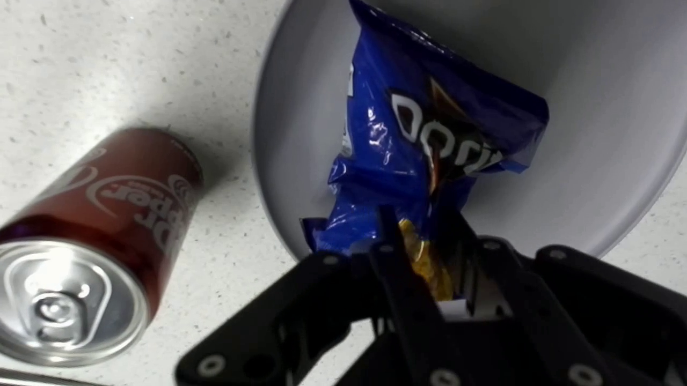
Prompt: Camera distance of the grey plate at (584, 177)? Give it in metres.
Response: About 0.259m.

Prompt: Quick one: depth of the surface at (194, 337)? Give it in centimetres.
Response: Roughly 27.3cm.

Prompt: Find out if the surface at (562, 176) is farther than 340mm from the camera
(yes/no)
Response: no

